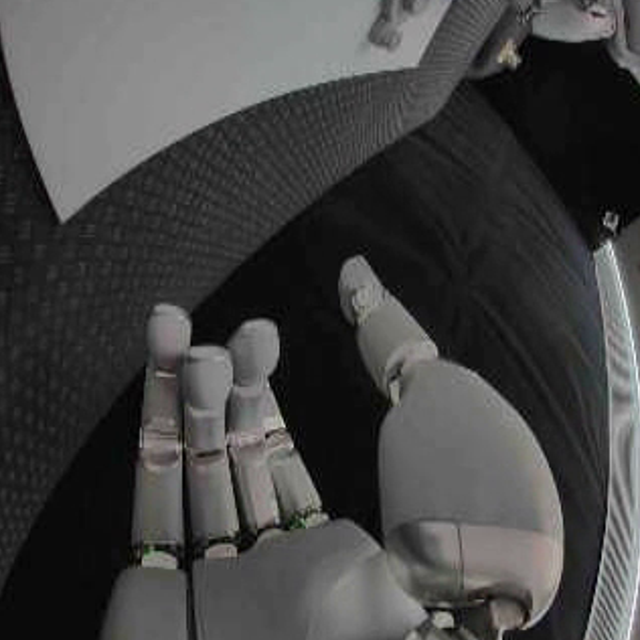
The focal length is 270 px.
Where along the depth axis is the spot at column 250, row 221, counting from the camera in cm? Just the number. 24.2
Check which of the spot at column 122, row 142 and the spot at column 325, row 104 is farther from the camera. spot at column 325, row 104
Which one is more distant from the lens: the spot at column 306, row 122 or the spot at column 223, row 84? spot at column 306, row 122
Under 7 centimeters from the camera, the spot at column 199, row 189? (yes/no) No
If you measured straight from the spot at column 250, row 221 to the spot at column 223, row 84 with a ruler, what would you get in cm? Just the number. 12.9
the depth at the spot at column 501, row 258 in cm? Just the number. 101.1
